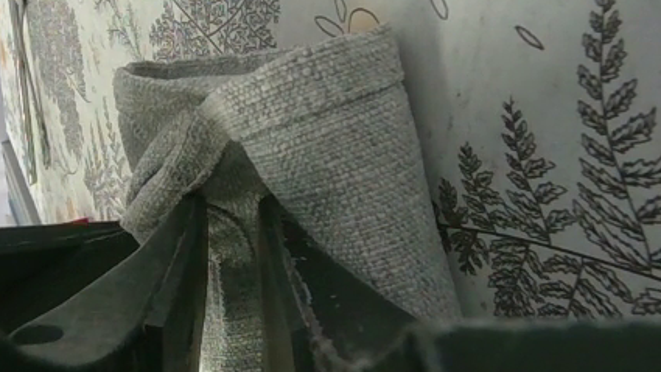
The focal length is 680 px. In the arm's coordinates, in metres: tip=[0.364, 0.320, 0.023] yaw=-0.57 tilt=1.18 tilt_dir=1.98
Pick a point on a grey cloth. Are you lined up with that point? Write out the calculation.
Grey cloth: pixel (285, 125)
Going straight down, the gripper lands at: (302, 191)
Gap right in the picture ~ 0.028 m, after correcting for the viewing angle (in raw pixels, the point is left of the landing spot)
Gap up in the picture ~ 0.029 m
Picture right, in the arm's axes = (cos(yaw), sin(yaw)) = (cos(-0.57), sin(-0.57)) = (0.842, -0.540)
Picture up, in the arm's axes = (-sin(yaw), cos(yaw)) = (0.540, 0.842)
Move = gap right * picture right + gap up * picture up = 0.028 * (0.842, -0.540) + 0.029 * (0.540, 0.842) = (0.039, 0.009) m
Target = tip + move = (0.364, 0.320) + (0.039, 0.009) = (0.403, 0.329) m
Length of the move = sqrt(0.039**2 + 0.009**2) = 0.040 m
Lined up (within 0.02 m)? 0.040 >= 0.02, so no
